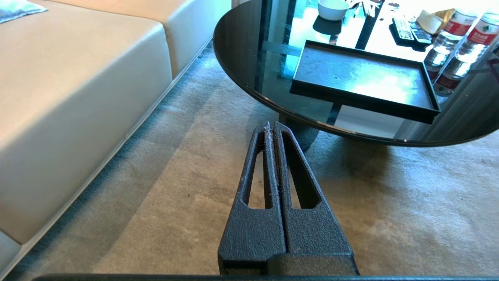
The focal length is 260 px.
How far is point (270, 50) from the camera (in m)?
0.771
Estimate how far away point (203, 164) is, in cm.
101.1
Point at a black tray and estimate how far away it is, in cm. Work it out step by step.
Pixel: (352, 77)
Edges: (298, 65), (434, 94)
Size in pixels = sqrt((434 - 298)^2 + (94 - 65)^2) = 139 px
True size: about 35.1 cm
Depth = focal length * true size / size in pixels = 260 * 35.1 / 139 = 65.7 cm
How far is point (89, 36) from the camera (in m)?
0.804
